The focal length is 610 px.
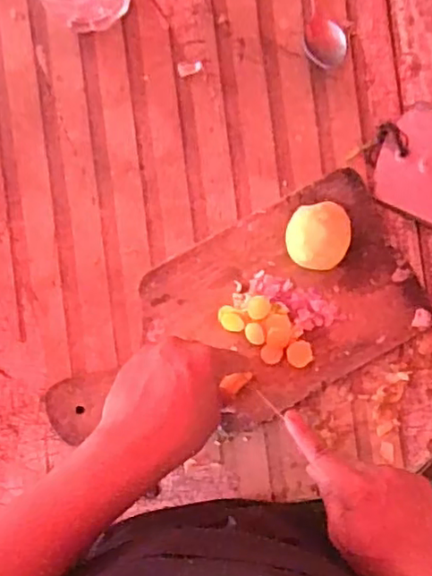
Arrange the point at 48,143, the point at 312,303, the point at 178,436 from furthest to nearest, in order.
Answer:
the point at 48,143 → the point at 312,303 → the point at 178,436

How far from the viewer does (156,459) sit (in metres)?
0.409

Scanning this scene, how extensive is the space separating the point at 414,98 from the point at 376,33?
69 millimetres

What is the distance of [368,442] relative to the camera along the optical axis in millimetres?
527

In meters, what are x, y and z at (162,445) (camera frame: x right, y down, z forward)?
(-0.037, 0.110, 0.413)

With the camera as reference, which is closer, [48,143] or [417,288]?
[417,288]

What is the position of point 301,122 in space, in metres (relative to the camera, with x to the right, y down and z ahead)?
(0.081, -0.146, 0.600)

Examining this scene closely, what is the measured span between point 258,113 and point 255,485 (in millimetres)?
340

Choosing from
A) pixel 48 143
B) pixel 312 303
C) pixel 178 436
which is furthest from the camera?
pixel 48 143

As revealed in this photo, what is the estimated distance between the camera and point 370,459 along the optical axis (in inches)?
20.56

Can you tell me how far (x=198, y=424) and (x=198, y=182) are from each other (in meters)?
0.246

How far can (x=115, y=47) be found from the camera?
62.4cm

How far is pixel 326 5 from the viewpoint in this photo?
62.0cm

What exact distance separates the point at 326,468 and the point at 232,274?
7.70 inches

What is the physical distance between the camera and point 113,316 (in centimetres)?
57.0

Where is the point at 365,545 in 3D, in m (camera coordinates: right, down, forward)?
(0.111, 0.191, 0.418)

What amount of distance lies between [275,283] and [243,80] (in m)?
0.192

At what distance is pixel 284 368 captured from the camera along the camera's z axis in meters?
0.536

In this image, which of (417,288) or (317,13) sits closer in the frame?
(417,288)

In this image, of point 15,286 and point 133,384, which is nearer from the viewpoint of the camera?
point 133,384

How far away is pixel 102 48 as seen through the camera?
2.049 feet

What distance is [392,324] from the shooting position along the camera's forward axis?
538 mm

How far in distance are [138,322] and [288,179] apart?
0.623 ft
